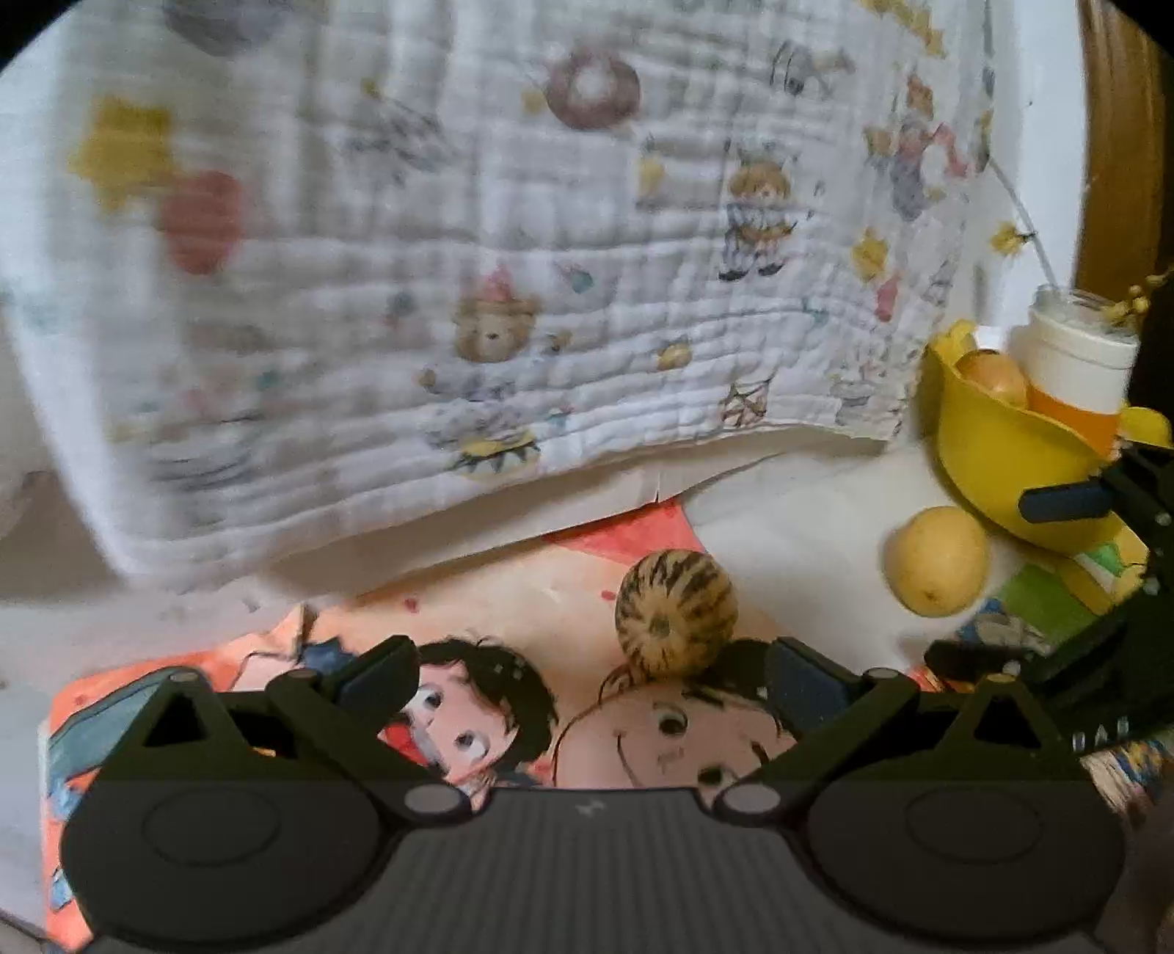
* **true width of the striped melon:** 4.9 centimeters
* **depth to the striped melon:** 19.9 centimeters
